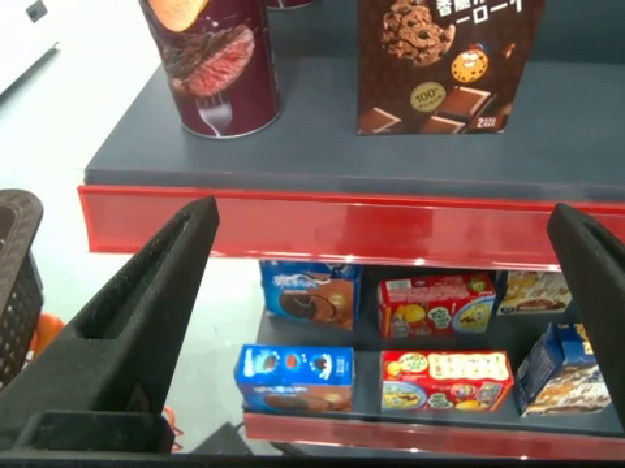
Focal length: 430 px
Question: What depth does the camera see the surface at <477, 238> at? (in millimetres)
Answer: 226

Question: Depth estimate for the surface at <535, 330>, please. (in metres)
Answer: 0.575

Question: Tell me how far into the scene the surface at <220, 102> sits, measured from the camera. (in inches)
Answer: 9.4

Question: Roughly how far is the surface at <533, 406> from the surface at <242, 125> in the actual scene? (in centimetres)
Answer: 47.3

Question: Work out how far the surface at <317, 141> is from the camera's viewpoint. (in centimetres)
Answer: 24.9

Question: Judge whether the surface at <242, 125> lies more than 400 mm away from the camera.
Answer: No.

